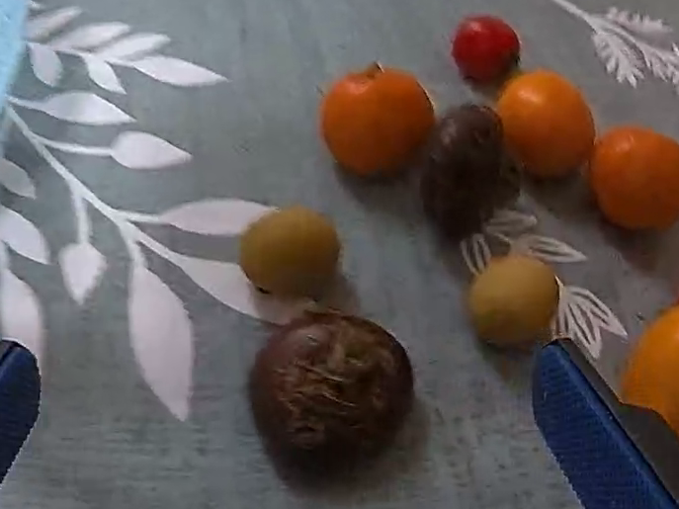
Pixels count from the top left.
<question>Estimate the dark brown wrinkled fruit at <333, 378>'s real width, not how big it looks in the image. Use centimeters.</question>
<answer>4.0</answer>
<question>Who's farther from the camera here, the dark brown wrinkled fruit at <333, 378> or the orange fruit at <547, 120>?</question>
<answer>orange fruit</answer>
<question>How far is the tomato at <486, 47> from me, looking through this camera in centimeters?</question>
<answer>23.9</answer>
